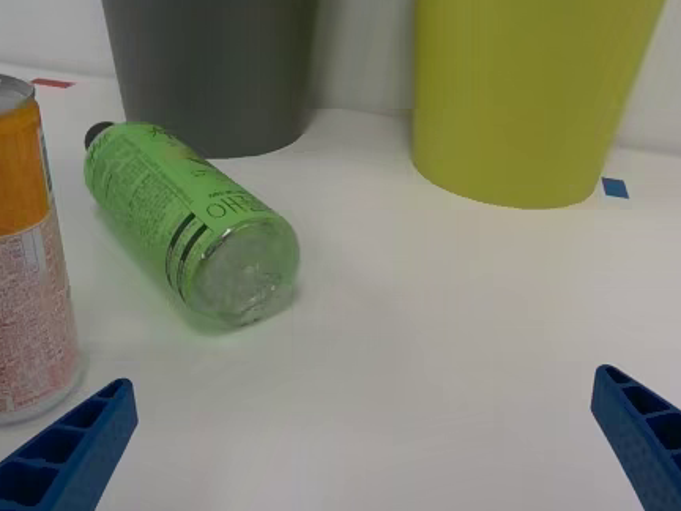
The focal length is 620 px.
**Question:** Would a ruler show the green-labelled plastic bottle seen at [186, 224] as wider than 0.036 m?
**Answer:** Yes.

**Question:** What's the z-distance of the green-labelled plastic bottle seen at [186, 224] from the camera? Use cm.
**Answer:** 29.6

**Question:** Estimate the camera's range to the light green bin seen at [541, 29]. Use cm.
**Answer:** 40.0

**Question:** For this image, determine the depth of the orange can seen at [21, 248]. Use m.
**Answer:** 0.221

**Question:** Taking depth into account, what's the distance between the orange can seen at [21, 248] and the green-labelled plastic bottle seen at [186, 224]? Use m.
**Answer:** 0.084

